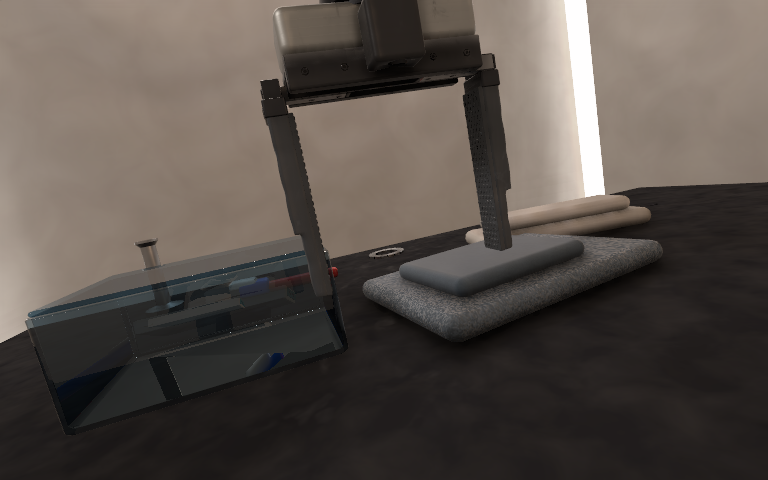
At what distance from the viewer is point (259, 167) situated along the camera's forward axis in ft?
7.936

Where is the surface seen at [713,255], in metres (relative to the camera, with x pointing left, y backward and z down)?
(-0.415, -0.473, 0.020)

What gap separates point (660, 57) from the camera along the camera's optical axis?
213.0cm

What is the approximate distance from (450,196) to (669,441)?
263.0 cm

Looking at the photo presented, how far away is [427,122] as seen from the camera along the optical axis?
2.675m

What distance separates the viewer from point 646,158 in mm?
2341

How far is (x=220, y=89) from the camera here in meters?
2.317

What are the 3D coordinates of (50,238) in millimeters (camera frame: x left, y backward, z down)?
(1928, -2168, -9)

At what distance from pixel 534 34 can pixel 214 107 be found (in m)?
2.352

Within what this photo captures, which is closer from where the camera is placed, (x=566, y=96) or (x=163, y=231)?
(x=163, y=231)

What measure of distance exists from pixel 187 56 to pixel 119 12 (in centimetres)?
40.2

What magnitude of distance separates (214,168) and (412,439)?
2.439 m

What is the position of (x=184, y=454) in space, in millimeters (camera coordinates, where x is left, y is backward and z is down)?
(146, -274, 156)

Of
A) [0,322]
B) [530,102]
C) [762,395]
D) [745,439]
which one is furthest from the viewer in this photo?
[530,102]

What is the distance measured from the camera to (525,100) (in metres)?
2.855

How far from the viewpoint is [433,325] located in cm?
37.8

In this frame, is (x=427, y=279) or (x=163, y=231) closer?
(x=427, y=279)

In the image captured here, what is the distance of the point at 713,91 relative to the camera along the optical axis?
1917 millimetres

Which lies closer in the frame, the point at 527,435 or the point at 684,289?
the point at 527,435

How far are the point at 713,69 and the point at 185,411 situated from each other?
2.620 metres

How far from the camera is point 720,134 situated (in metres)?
1.929

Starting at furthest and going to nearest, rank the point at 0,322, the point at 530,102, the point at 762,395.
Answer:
the point at 530,102
the point at 0,322
the point at 762,395

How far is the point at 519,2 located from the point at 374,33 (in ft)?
10.483
